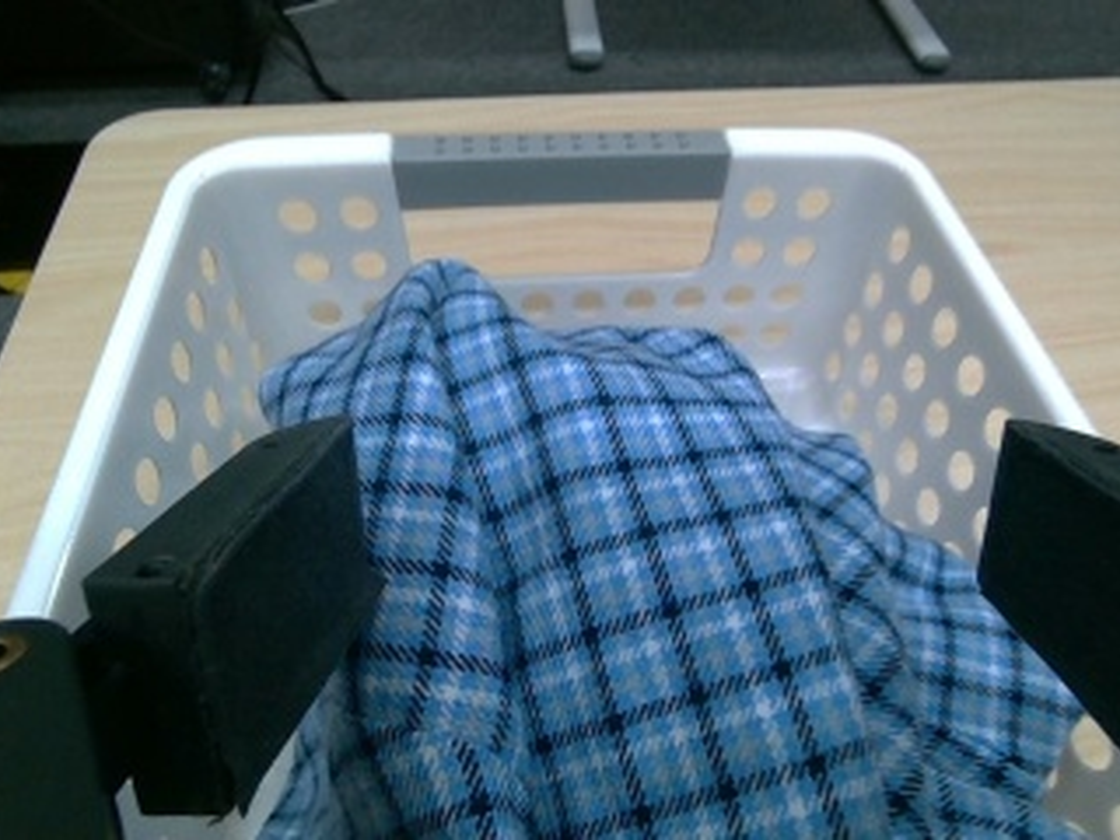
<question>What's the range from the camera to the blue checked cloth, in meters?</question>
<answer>0.10</answer>
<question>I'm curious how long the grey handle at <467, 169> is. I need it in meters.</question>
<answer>0.08</answer>
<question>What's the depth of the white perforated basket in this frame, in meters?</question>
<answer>0.21</answer>
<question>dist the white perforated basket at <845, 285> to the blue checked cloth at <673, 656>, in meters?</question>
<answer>0.14</answer>
